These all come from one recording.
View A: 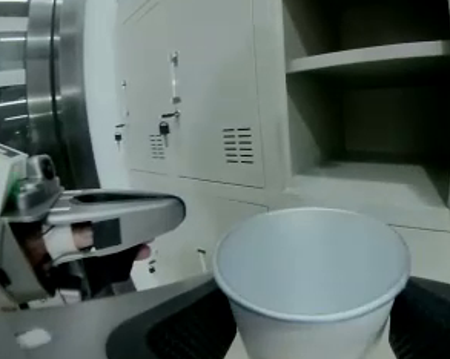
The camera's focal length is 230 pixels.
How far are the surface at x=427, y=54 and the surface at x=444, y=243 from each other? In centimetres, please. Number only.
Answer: 25
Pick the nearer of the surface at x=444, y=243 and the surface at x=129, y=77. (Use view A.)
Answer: surface at x=444, y=243
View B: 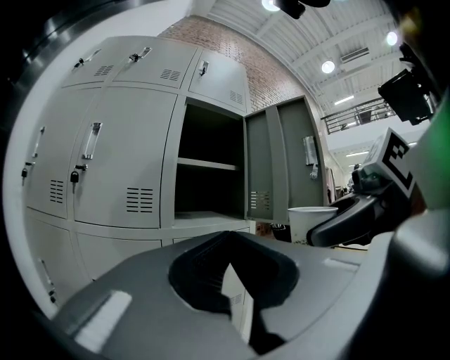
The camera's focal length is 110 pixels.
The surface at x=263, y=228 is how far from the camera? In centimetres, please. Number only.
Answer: 93
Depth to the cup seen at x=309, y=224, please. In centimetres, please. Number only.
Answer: 11
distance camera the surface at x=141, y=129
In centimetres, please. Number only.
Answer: 23
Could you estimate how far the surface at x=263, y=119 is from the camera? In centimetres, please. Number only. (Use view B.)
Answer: 36
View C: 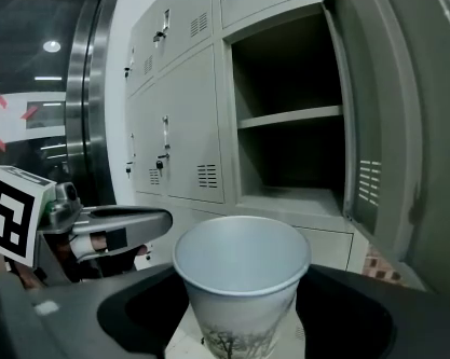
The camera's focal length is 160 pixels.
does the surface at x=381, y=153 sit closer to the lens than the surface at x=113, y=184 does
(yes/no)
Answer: yes
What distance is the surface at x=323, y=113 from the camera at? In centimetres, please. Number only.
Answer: 28
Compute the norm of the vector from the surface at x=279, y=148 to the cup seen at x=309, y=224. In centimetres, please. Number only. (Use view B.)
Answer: 27
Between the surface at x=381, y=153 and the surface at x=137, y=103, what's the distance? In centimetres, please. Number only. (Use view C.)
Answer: 78
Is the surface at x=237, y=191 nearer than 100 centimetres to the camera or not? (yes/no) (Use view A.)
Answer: yes
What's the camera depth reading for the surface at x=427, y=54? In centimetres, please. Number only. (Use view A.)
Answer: 19
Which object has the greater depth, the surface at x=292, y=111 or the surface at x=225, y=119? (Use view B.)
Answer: surface at x=225, y=119
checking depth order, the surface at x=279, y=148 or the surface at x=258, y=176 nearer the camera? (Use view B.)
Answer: surface at x=279, y=148
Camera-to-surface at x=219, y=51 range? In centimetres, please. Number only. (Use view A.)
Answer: 38
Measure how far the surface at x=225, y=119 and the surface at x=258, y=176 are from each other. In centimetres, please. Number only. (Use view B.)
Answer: 28
